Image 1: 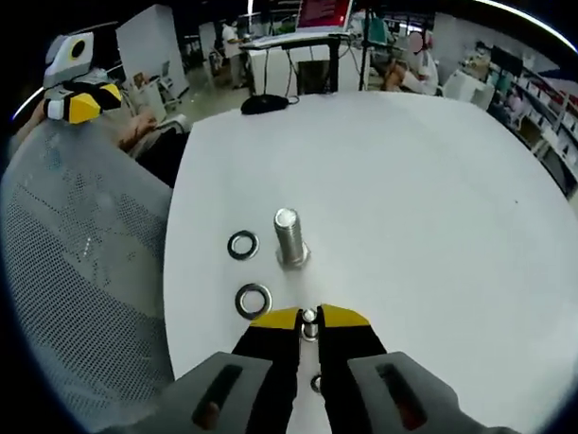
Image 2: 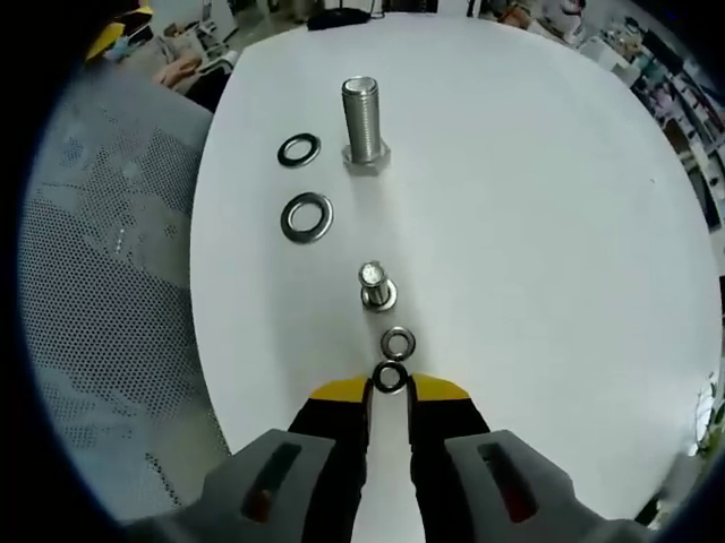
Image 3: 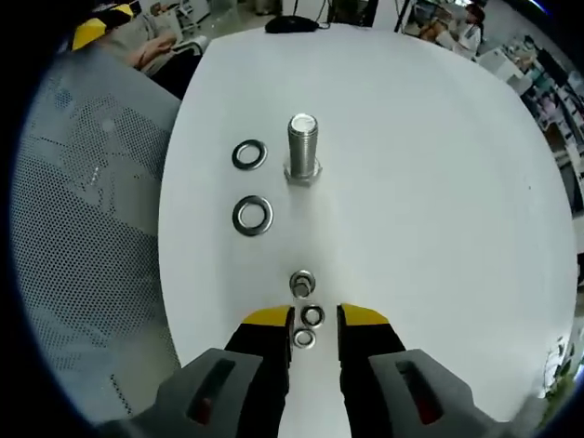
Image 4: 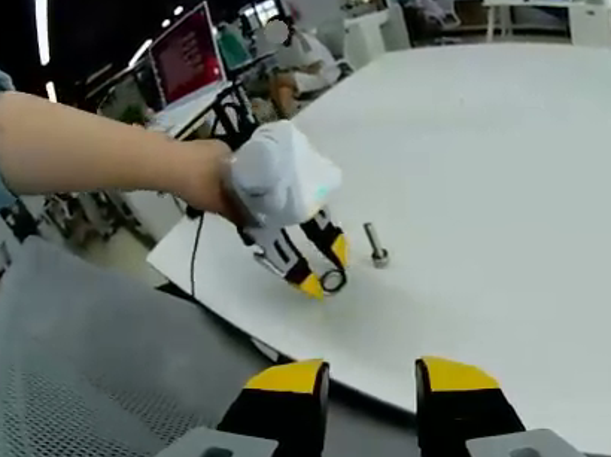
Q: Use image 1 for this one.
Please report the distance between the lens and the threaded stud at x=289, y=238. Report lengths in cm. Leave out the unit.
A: 15
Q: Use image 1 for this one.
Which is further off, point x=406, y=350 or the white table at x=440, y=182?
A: white table at x=440, y=182
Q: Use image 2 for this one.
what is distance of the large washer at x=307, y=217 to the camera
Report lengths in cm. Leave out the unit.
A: 15
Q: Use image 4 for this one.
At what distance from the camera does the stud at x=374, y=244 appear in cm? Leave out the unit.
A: 35
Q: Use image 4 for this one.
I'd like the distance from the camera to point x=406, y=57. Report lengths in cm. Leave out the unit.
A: 103
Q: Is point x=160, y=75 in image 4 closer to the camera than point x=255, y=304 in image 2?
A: No.
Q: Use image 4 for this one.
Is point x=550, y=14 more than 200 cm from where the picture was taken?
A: Yes.
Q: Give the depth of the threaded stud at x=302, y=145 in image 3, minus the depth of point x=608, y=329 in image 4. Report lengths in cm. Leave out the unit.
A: -4
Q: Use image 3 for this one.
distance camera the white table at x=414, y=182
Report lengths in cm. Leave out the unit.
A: 17
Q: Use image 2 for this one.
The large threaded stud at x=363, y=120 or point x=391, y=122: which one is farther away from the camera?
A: point x=391, y=122
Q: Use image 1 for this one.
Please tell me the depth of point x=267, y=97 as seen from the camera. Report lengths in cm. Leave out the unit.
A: 40
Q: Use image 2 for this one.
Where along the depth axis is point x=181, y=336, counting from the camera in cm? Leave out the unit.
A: 15
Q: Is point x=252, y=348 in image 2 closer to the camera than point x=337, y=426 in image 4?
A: Yes.
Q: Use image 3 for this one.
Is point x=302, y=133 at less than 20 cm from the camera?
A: Yes.
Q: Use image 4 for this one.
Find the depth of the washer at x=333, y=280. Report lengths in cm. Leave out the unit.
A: 37
